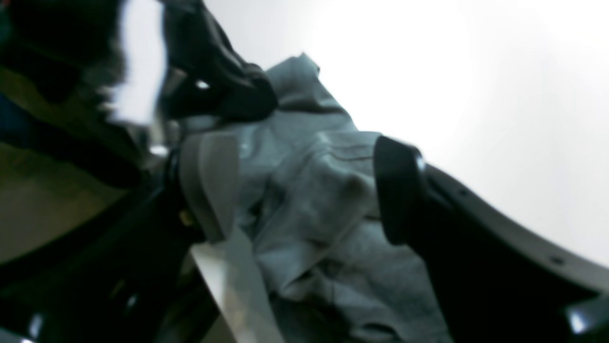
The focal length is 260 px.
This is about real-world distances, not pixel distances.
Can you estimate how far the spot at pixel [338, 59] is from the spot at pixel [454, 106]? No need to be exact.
Best guess: 4 inches.
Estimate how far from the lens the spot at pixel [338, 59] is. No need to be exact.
About 9 inches from the camera.
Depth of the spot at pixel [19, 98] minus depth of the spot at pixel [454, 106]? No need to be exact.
Estimated 27 inches.
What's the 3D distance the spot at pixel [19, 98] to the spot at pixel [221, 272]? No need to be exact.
~50 inches
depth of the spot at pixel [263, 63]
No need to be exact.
Somewhere near 9 inches.
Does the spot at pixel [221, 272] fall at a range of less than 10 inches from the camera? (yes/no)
yes
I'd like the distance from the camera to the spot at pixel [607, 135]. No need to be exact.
About 9 inches.
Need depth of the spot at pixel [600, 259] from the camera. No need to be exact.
Somewhere near 9 inches.
